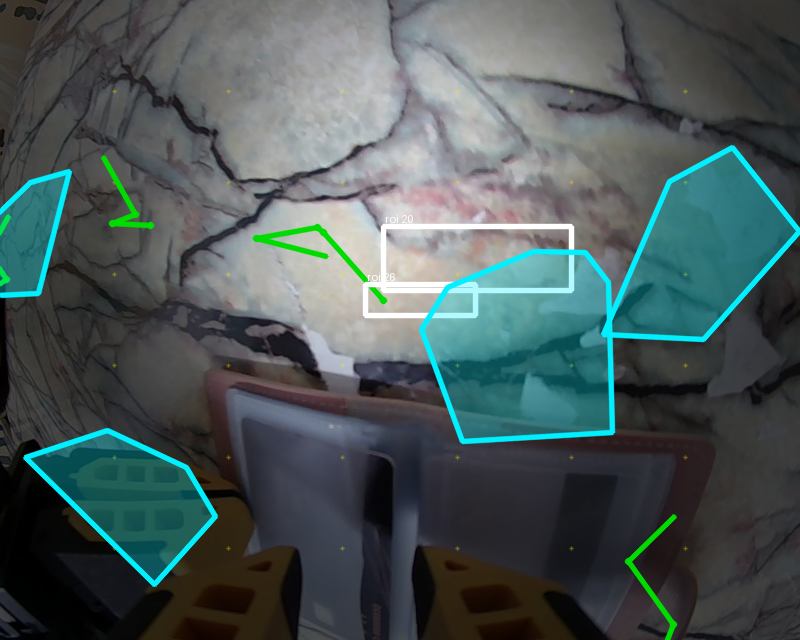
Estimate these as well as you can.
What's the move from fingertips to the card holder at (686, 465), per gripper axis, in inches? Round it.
The move is 3in to the right, 1in up and 0in back.
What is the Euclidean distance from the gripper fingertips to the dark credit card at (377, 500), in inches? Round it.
It's 1in.
